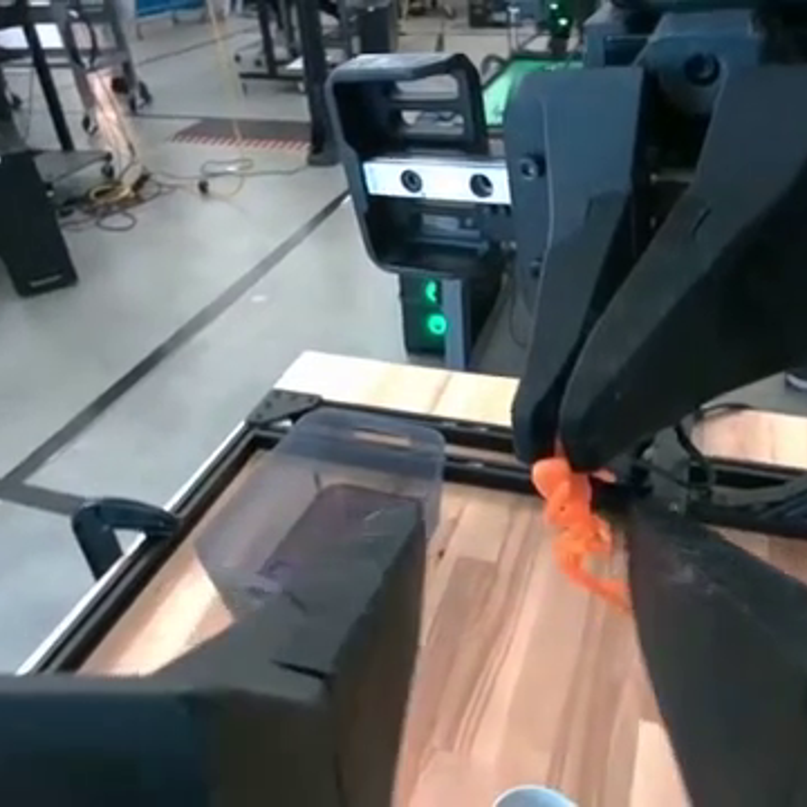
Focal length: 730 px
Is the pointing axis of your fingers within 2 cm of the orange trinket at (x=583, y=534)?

yep

